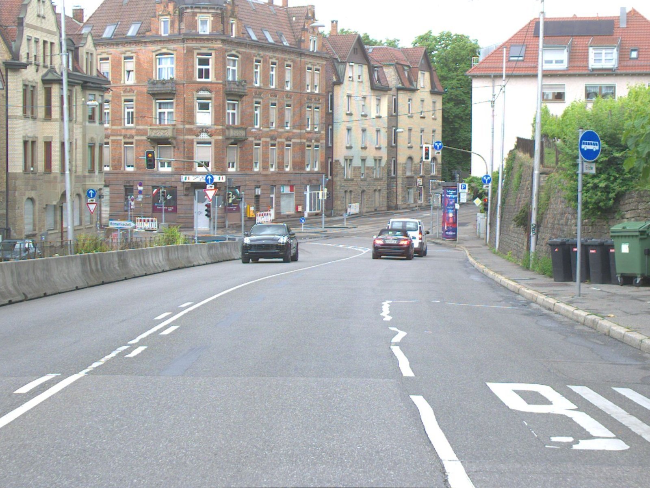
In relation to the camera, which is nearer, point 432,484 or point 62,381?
point 432,484

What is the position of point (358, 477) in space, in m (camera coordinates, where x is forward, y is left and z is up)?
(8.23, -0.20, -1.37)

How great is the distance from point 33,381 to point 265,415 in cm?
318

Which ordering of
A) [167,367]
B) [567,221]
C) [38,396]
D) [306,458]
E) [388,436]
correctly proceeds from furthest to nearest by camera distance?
1. [567,221]
2. [167,367]
3. [38,396]
4. [388,436]
5. [306,458]

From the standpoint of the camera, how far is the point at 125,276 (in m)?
37.5

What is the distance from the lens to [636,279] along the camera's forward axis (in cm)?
3195

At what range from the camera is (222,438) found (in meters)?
9.59

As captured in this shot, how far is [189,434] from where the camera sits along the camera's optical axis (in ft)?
32.0

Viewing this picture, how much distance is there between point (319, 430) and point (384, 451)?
0.98m

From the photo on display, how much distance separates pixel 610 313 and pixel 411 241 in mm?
40158

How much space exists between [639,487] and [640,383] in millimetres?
5838

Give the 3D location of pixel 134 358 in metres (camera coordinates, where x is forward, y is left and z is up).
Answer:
(15.18, 2.08, -1.23)

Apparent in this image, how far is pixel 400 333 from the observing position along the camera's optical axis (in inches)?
731

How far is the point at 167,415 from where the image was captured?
10.8 metres

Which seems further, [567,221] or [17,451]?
[567,221]

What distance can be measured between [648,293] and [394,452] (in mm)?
19692

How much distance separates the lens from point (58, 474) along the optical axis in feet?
26.9

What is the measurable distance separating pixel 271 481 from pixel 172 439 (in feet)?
5.42

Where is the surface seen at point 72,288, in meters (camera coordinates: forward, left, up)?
(31.31, 5.67, -1.01)

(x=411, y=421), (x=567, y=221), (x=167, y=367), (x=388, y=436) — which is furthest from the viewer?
(x=567, y=221)

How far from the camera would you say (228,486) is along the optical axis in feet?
25.7

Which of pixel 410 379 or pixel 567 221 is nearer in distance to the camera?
pixel 410 379

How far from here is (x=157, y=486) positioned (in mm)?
7868
